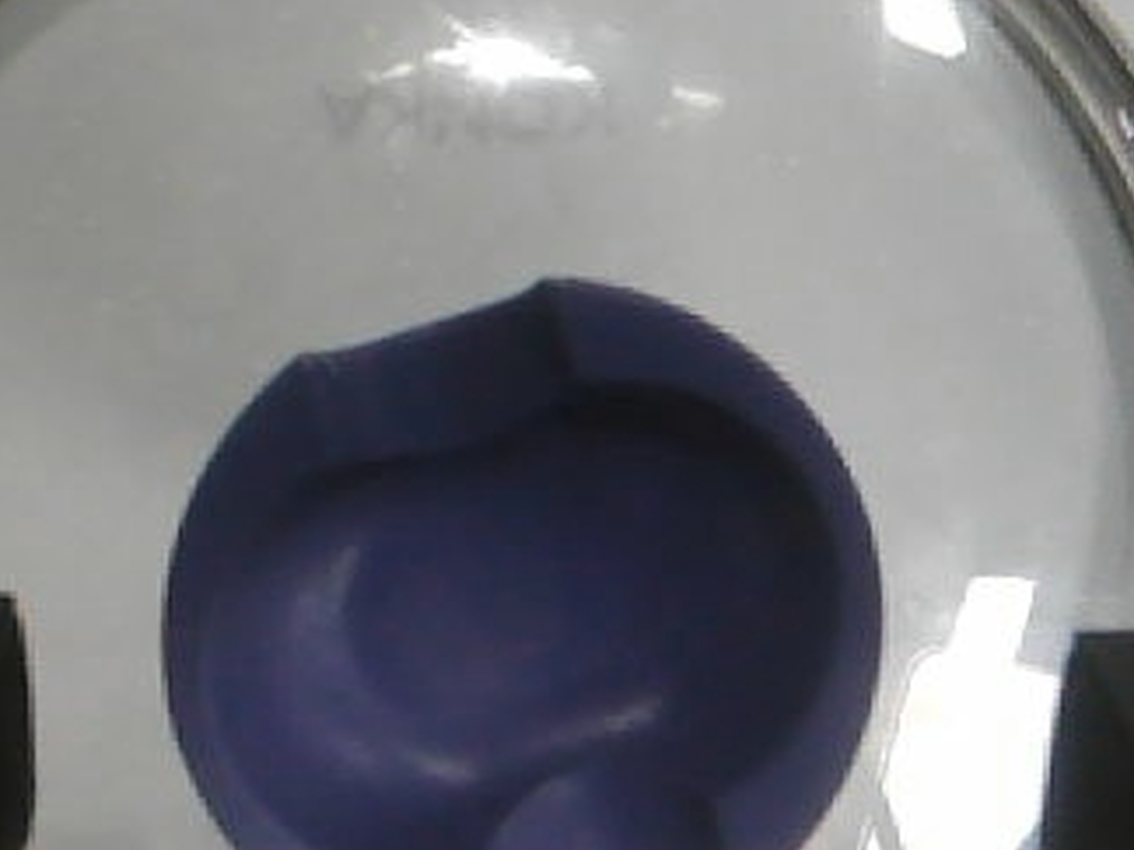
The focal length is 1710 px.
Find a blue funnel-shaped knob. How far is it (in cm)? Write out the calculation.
Position in the image: (530, 606)
Opposite edges: (180, 734), (866, 522)
Apparent size = sqrt((866 - 180)**2 + (734 - 522)**2) = 718 px
Physical size ~ 6.1 cm
Depth = focal length * physical size / apparent size = 1710 * 6.1 / 718 = 14.5 cm
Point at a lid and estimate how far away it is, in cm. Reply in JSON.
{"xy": [376, 29], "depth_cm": 20.0}
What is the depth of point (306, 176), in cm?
20.0
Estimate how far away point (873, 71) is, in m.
0.204
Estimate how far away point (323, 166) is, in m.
0.200
